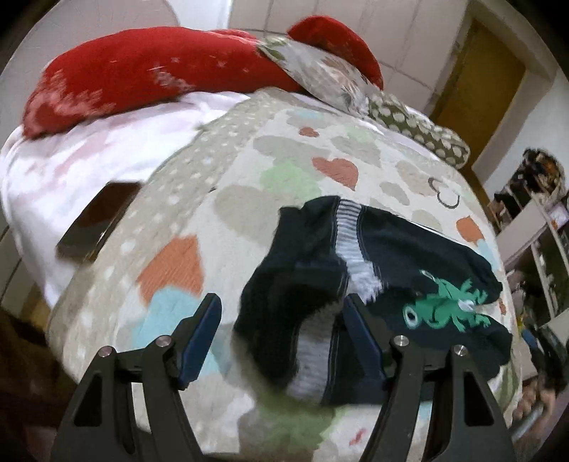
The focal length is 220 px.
What is the true 3D distance from point (x=174, y=230) to point (x=224, y=109) in cm? Leave out the unit.
36.9

What is the true 3D distance from point (x=329, y=138) to point (x=170, y=138) in cm? Leave out the unit.
33.7

What is the true 3D distance from point (x=346, y=89) to point (x=406, y=258) in cm? Leave out the unit.
58.2

Which is nearer to us in this shot, point (x=224, y=109) or point (x=174, y=230)?
point (x=174, y=230)

how far away is point (x=300, y=150) from the camera in this shot
In cm, please. Leave out the unit.
39.5

For this image, determine the depth of point (x=170, y=138). In cm, please. Leave out the unit.
35.7

What is the distance between the camera and point (x=329, y=138) in cm? Leave out the unit.
44.5

Need depth of point (x=406, y=258) from the camera. In cm, please. Leave out the unit.
26.6

